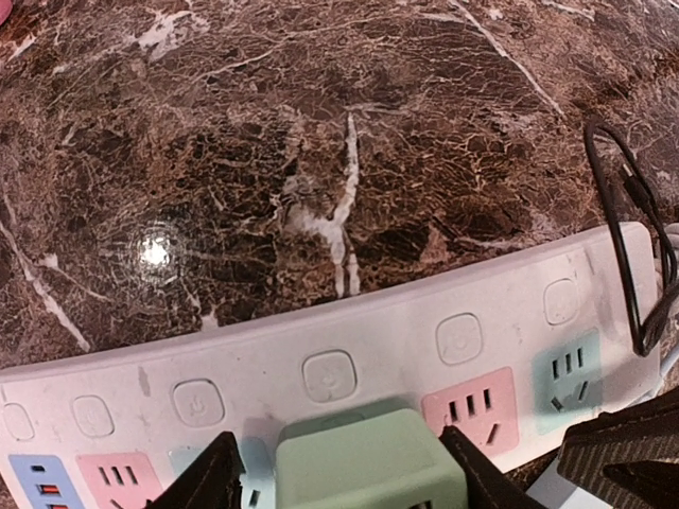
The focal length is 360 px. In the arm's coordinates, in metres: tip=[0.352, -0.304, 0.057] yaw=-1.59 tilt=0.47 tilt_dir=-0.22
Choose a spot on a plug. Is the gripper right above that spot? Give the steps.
Plug: pixel (366, 467)
Where the gripper would land: (335, 434)
Error right in the image ≈ 0.003 m
Error up in the image ≈ 0.008 m (measured in the arm's xy plane; from this camera angle, the point appears below the landing spot)
Image right, in the arm's axes = (cos(yaw), sin(yaw)) = (cos(-1.59), sin(-1.59)) = (-0.019, -1.000)
Image up, in the arm's axes = (-sin(yaw), cos(yaw)) = (1.000, -0.019)
Move = error right × image right + error up × image up = 0.003 × (-0.019, -1.000) + 0.008 × (1.000, -0.019) = (0.008, -0.003) m
Goal = tip + move = (0.352, -0.304) + (0.008, -0.003) = (0.360, -0.307) m
Length of the move = √(0.008² + (-0.003)²) = 0.009 m
Lined up (within 0.02 m)? 0.009 < 0.02, so yes
